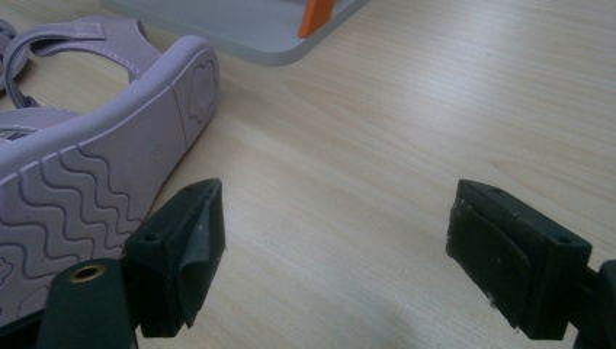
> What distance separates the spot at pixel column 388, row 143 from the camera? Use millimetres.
188 millimetres
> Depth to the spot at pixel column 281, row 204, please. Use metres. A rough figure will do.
0.16 metres
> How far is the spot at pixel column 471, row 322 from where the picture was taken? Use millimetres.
126 millimetres
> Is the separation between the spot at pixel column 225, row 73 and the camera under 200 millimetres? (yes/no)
no
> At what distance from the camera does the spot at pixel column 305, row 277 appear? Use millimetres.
140 millimetres
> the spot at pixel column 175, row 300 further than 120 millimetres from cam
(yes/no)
no
